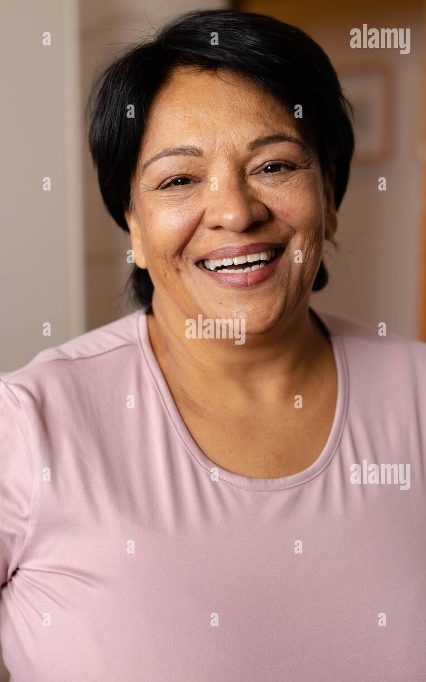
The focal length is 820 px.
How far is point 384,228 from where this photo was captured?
4.43 m

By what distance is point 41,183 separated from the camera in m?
2.27

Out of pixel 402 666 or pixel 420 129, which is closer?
pixel 402 666

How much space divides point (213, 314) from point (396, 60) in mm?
3554

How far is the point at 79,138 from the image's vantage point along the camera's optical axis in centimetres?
253

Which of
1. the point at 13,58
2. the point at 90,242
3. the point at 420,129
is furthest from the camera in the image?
the point at 420,129

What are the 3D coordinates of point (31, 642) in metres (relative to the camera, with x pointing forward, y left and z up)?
(1.11, 0.25, -0.41)

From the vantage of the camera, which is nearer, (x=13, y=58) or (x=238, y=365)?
(x=238, y=365)

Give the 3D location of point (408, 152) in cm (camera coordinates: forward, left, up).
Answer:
(432, -103, 100)

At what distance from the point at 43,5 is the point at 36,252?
0.69m

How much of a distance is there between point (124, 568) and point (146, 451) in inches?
6.6

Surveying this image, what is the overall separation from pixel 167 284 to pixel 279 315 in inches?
6.8

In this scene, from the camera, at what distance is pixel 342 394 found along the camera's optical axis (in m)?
1.32

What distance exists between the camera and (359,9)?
438 centimetres

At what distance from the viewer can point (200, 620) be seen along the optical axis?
108cm

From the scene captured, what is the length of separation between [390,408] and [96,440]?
0.49m

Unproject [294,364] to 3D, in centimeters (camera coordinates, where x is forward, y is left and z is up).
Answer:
(130, -13, -4)

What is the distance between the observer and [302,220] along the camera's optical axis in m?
1.18

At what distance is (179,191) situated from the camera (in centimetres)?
116

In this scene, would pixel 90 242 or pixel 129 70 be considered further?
pixel 90 242

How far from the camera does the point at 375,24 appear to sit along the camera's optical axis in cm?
434

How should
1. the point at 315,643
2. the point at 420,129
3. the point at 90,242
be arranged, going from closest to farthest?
the point at 315,643, the point at 90,242, the point at 420,129

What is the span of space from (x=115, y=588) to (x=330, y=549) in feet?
1.02
